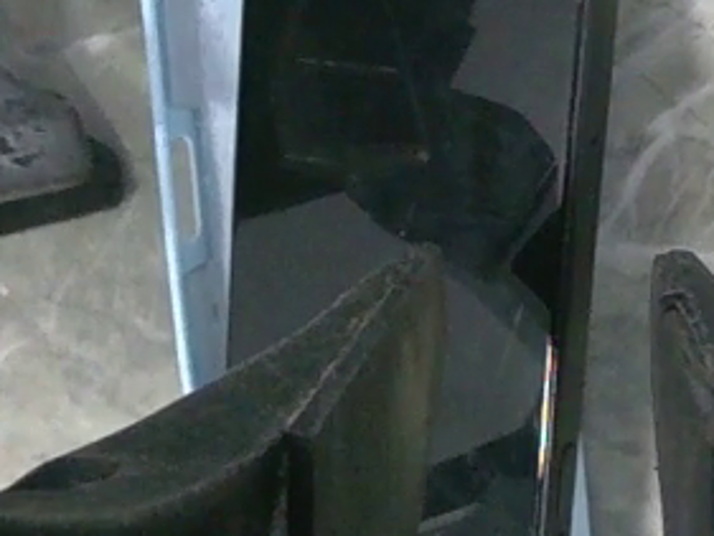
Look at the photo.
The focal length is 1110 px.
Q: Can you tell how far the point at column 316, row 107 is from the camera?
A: 17.9 cm
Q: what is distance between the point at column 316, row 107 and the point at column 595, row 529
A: 8.3 cm
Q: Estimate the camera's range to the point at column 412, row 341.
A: 13.3 cm
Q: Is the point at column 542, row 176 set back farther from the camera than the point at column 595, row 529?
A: No
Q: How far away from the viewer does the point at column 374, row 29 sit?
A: 16.8 cm
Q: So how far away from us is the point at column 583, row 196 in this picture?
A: 15.8 cm
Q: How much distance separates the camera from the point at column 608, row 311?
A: 17.6 cm
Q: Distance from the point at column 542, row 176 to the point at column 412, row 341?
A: 3.6 cm
